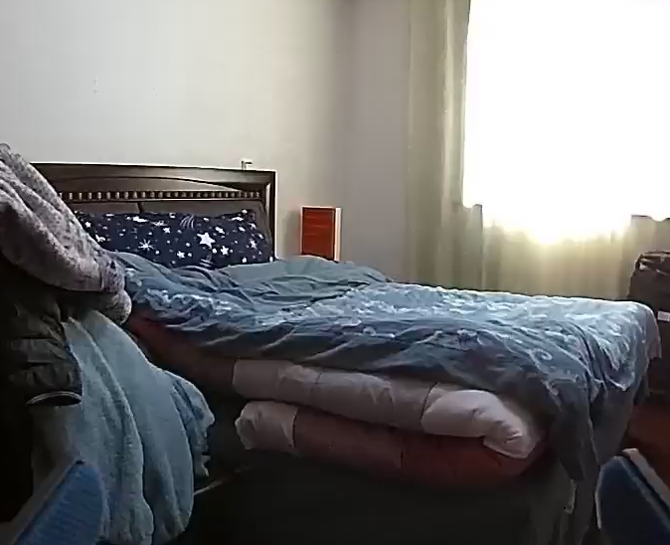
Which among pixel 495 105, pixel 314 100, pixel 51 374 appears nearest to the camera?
pixel 51 374

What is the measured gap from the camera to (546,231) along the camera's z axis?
10.948ft

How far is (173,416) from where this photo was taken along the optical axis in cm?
98.7

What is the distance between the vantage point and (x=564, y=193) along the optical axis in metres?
3.263

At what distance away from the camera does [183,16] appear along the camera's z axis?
2816 millimetres

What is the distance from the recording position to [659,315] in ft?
8.991

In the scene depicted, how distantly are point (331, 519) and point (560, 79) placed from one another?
2.968 metres

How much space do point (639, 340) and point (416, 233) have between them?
6.699ft

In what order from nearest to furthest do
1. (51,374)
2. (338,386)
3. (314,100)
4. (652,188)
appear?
(51,374) < (338,386) < (652,188) < (314,100)

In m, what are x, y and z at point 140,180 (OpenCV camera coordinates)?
(-0.889, -0.422, 2.681)

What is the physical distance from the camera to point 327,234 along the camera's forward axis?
11.737 feet

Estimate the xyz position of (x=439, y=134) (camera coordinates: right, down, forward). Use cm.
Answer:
(63.7, -84.3, 363.8)

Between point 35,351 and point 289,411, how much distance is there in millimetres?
481

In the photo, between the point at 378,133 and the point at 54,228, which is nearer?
the point at 54,228

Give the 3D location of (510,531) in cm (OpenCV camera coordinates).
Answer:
(27.2, 40.3, 86.5)

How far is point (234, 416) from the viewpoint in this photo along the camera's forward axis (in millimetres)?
1158

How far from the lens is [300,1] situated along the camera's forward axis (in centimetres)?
355.8

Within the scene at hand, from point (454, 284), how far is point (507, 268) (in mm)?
347

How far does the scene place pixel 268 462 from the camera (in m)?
1.098

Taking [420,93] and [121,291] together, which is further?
[420,93]

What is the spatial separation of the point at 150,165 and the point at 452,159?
1802mm

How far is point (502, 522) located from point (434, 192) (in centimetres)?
296.5

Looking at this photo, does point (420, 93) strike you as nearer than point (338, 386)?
No
